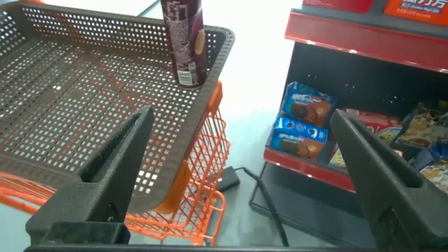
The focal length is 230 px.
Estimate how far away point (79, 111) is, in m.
0.407
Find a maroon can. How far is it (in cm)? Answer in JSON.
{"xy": [183, 10], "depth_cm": 28.8}
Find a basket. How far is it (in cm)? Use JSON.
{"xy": [86, 67], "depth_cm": 47.8}
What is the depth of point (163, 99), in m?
0.422
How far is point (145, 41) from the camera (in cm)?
47.4
